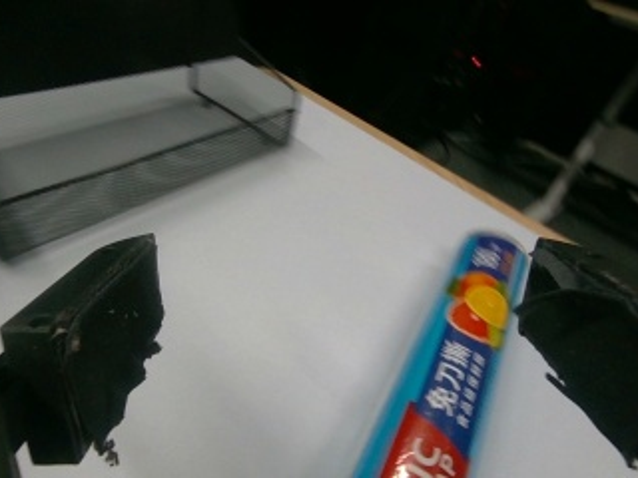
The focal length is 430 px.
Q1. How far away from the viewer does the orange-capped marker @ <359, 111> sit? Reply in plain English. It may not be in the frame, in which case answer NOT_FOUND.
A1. NOT_FOUND

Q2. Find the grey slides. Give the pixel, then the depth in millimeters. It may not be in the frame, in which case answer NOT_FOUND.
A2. NOT_FOUND

